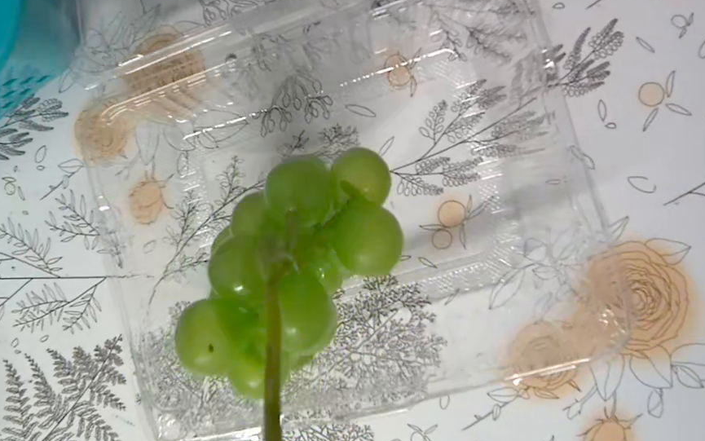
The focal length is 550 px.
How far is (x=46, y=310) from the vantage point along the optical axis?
10.14 inches

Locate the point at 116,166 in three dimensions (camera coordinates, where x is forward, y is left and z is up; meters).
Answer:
(0.249, 0.115, 0.024)

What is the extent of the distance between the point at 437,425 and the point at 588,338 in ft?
0.23

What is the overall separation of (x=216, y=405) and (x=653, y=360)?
18.7cm

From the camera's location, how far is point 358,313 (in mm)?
253

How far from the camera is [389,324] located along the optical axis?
0.25 metres

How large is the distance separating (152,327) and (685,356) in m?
0.23

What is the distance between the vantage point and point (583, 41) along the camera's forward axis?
240 mm

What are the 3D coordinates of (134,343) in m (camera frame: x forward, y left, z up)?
(0.258, 0.106, -0.055)

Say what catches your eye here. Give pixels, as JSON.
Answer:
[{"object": "open clear container", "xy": [535, 151]}, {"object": "green grapes", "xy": [288, 257]}]

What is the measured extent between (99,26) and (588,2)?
217 millimetres

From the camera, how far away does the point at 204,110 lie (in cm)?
24.6

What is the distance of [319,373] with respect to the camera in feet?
0.84

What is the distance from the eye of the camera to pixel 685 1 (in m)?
0.24

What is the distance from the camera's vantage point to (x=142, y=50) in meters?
0.24
